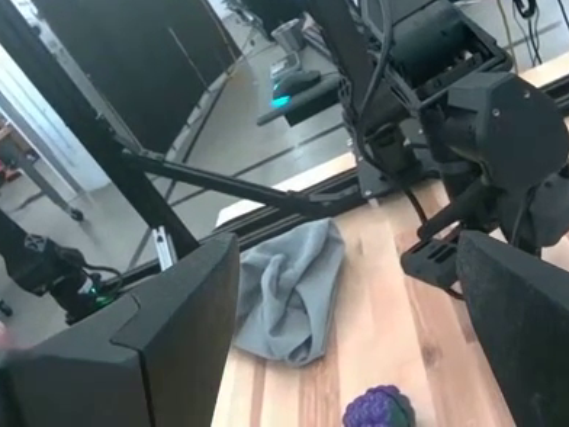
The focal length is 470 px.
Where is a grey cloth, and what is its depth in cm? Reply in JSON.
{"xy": [292, 266], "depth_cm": 56.9}
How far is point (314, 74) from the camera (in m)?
1.075
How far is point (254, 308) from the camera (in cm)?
57.2
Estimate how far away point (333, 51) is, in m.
0.600
